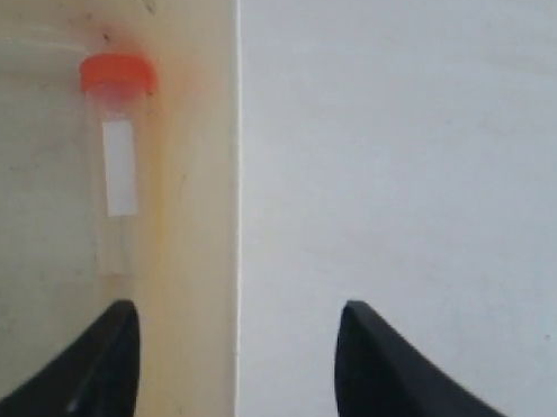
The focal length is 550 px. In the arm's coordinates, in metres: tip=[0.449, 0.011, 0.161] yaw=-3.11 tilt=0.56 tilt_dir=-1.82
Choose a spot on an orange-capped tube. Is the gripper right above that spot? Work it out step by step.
Orange-capped tube: at (116, 160)
Where the gripper would land: (177, 312)
Error right in the image ≈ -0.035 m
Error up in the image ≈ 0.077 m
Image right, in the arm's axes = (cos(yaw), sin(yaw)) = (cos(-3.11), sin(-3.11)) = (-1.000, -0.032)
Image up, in the arm's axes = (-sin(yaw), cos(yaw)) = (0.032, -1.000)
Move = error right × image right + error up × image up = -0.035 × (-1.000, -0.032) + 0.077 × (0.032, -1.000) = (0.037, -0.076) m
Target = tip + move = (0.449, 0.011) + (0.037, -0.076) = (0.486, -0.065) m
Distance to move = √(0.037² + (-0.076)²) = 0.085 m
Lined up (within 0.02 m)? 0.085 ≥ 0.02, so no
